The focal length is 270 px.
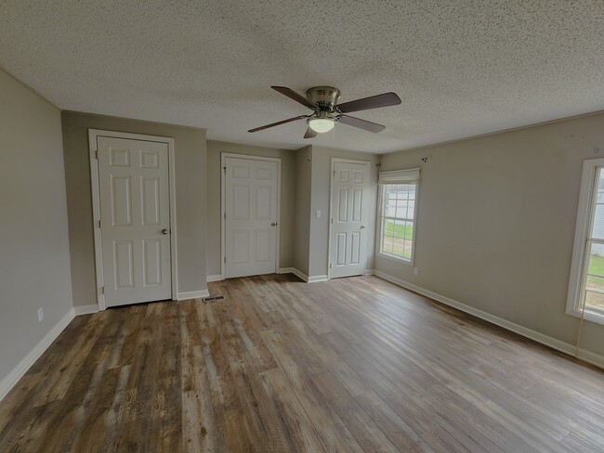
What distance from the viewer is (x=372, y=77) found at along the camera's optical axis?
6.44 feet

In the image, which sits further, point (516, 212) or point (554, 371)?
point (516, 212)

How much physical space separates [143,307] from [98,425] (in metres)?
1.91

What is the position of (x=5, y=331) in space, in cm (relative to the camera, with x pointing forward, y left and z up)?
(194, 211, -75)

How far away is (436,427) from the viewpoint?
1.73m

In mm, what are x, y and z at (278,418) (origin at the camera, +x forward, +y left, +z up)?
(1771, 154, -1247)

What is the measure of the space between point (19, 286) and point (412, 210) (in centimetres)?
473

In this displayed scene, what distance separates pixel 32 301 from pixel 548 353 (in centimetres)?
474

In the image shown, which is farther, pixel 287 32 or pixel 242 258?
pixel 242 258

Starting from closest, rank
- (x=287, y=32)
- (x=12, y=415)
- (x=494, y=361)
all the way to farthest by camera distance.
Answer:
(x=287, y=32)
(x=12, y=415)
(x=494, y=361)

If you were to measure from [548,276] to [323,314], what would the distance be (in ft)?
7.98

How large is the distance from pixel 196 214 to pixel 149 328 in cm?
148

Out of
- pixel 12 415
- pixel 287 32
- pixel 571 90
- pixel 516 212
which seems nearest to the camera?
pixel 287 32

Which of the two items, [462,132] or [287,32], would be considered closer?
[287,32]

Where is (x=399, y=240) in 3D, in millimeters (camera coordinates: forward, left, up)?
(4777, -1701, -252)

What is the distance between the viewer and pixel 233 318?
3197 millimetres

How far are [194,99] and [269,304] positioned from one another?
255 cm

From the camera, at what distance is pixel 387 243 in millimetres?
5039

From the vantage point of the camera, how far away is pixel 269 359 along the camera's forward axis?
7.91 feet

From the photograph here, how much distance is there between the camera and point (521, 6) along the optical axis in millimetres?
1229

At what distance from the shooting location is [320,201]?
15.1 feet

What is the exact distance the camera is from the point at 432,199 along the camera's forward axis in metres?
4.10

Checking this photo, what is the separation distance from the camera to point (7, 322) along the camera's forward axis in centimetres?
197
